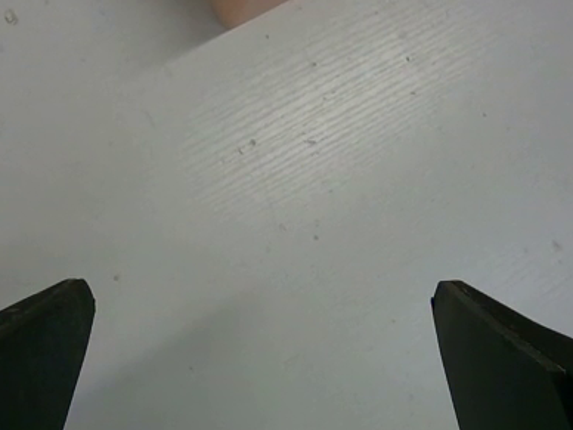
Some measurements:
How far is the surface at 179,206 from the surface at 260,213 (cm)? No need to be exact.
Roughly 4 cm.
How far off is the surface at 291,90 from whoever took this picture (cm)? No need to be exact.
Roughly 30 cm.
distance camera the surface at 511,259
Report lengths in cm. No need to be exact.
Roughly 32 cm.
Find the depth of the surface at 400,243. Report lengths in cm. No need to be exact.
Roughly 31 cm.
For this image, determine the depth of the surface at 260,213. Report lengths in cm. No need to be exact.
Roughly 29 cm.
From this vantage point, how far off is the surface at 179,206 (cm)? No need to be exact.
Roughly 28 cm.
